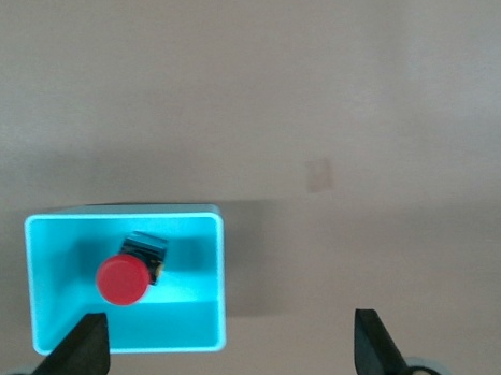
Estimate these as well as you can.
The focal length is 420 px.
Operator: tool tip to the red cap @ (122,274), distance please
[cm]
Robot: 16.2 cm.
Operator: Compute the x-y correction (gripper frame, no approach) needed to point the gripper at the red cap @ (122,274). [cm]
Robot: Left 8.9 cm, down 2.9 cm.
